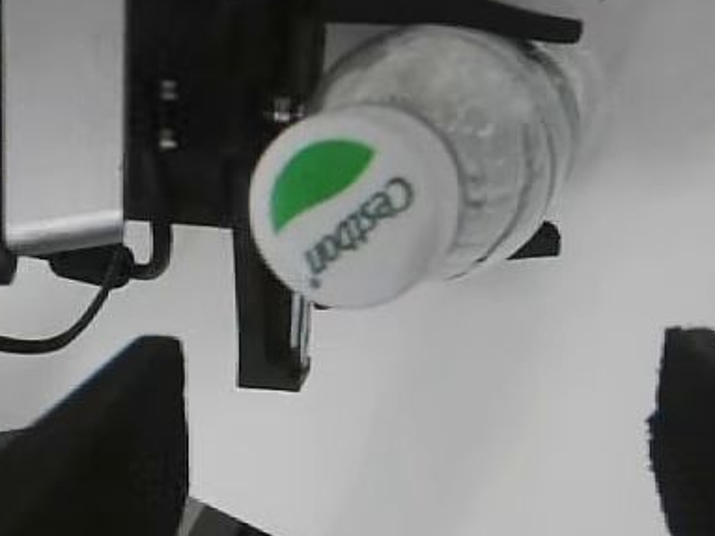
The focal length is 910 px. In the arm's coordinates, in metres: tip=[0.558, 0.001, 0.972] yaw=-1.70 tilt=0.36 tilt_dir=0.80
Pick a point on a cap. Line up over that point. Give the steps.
Cap: pixel (340, 204)
Going straight down, the gripper lands at: (539, 231)
Error right in the picture: about -0.018 m
Error up in the picture: about 0.022 m
Picture right, in the arm's axes = (cos(yaw), sin(yaw)) = (cos(-1.70), sin(-1.70)) = (-0.129, -0.992)
Picture up, in the arm's axes = (-sin(yaw), cos(yaw)) = (0.992, -0.129)
Move = error right * picture right + error up * picture up = -0.018 * (-0.129, -0.992) + 0.022 * (0.992, -0.129) = (0.024, 0.015) m
Goal = tip + move = (0.558, 0.001) + (0.024, 0.015) = (0.582, 0.016) m
Length of the move = sqrt(0.024^2 + 0.015^2) = 0.028 m
Already lined up (within 0.02 m)? 0.028 >= 0.02, so no
